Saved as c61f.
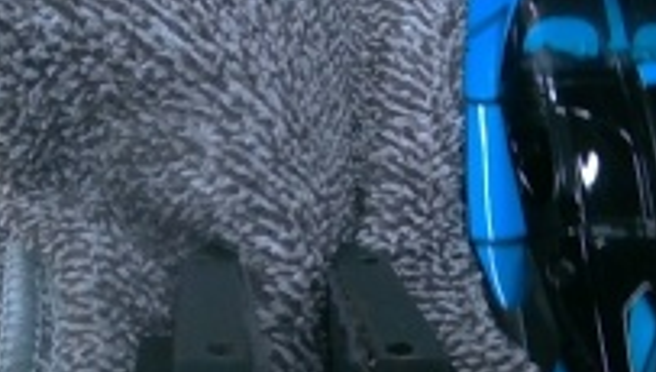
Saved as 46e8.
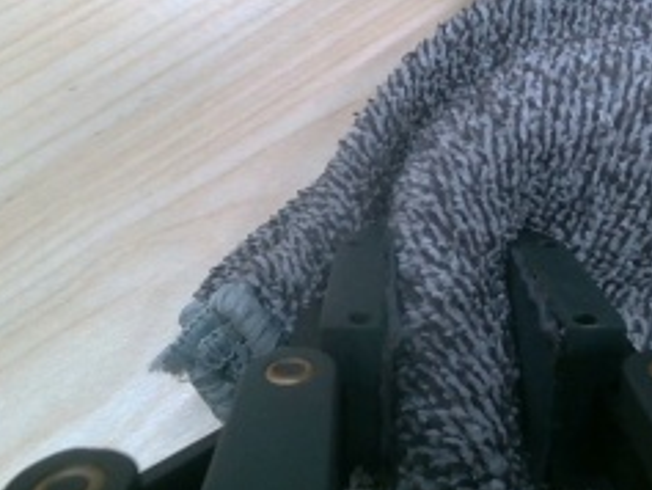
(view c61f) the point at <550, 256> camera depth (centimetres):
11.4
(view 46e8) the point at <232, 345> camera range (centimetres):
9.7
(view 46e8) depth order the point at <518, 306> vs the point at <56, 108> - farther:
point at <56, 108>
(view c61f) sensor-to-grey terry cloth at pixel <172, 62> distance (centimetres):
8.2
